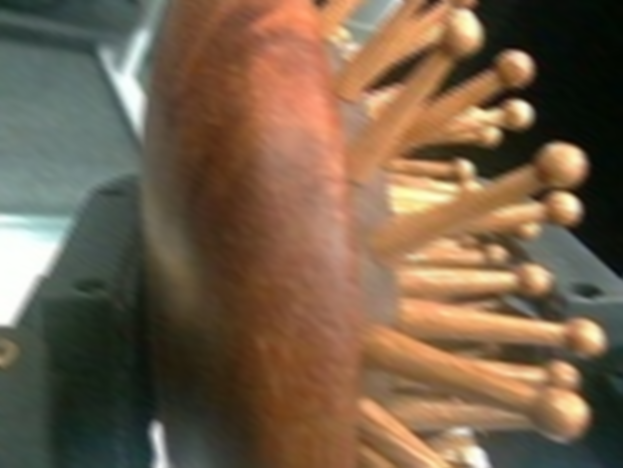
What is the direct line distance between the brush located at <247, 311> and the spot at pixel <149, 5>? 162.3 cm
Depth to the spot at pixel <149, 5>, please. 156.6 cm
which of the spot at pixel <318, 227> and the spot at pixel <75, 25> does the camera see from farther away the spot at pixel <75, 25>
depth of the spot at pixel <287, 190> 6.6 cm
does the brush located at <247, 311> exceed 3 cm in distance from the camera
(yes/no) yes
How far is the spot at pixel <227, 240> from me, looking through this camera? 6.7 cm
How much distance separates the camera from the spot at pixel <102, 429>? 8.3 cm
